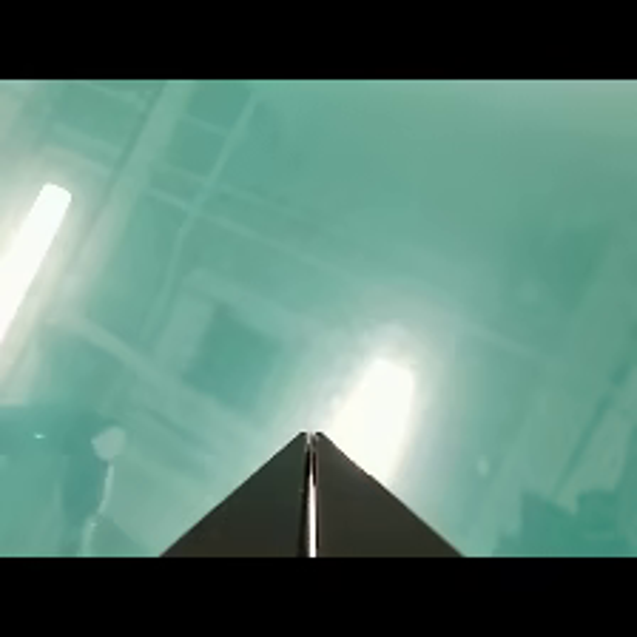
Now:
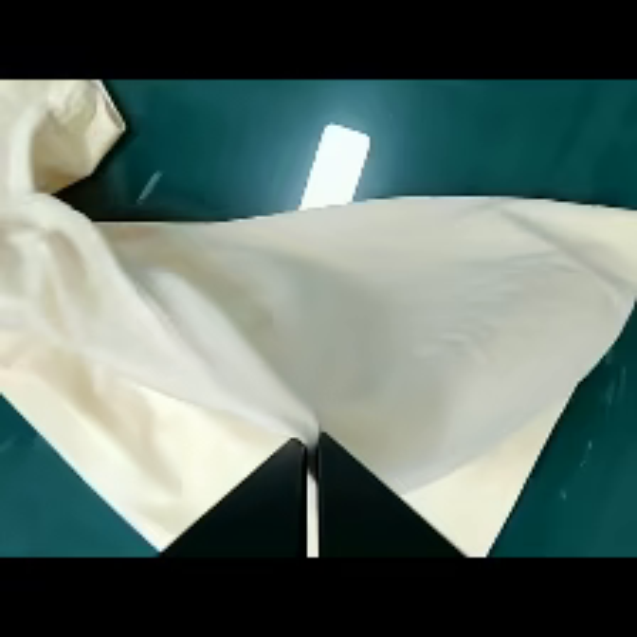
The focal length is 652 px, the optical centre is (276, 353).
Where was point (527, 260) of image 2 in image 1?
out of view
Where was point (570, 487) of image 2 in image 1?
out of view
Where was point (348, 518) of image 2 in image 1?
on the gripper
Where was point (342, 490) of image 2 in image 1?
on the gripper
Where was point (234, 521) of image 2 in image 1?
on the gripper
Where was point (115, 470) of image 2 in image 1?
out of view
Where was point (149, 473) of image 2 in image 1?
out of view
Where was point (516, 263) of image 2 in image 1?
out of view
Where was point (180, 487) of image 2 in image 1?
out of view
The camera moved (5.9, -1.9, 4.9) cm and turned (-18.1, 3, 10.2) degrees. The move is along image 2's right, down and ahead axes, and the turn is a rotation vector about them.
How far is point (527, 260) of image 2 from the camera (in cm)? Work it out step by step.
Same point in image 1: out of view, so can't triangulate
Estimated depth ≈ 30.2 cm
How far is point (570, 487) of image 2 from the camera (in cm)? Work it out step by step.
Same point in image 1: out of view, so can't triangulate
Estimated depth ≈ 34.4 cm
